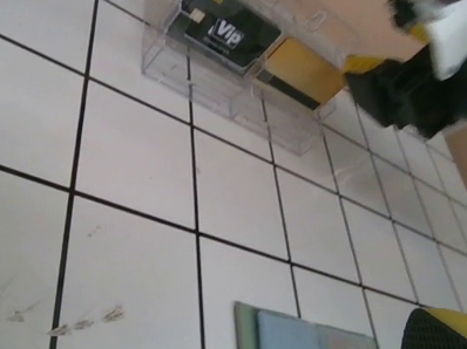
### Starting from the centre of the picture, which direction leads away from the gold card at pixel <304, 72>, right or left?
Left

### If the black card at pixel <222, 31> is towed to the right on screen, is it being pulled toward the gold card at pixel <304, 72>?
Yes

